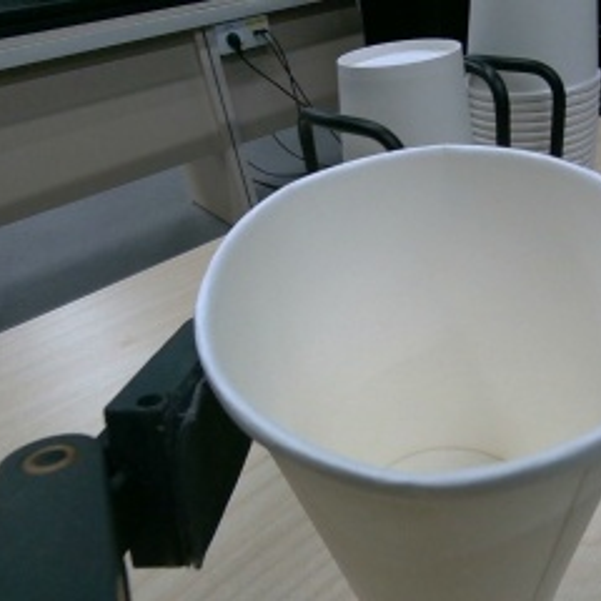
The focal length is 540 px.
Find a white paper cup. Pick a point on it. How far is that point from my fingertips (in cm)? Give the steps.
Where the fingertips would meet: at (435, 332), depth ≈ 11.2 cm
White paper cup: at (401, 78), depth ≈ 21.4 cm
Ahead = object depth - fingertip depth = 21.4 - 11.2 = 10.2 cm
Right of the fingertips ≈ -0.3 cm
Down from the fingertips ≈ -9.4 cm
Total distance = √(ahead² + right² + down²) = √(10.2² + (-0.3)² + (-9.4)²) = 13.9 cm
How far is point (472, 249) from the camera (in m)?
0.099
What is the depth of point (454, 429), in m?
0.141
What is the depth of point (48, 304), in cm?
169.0
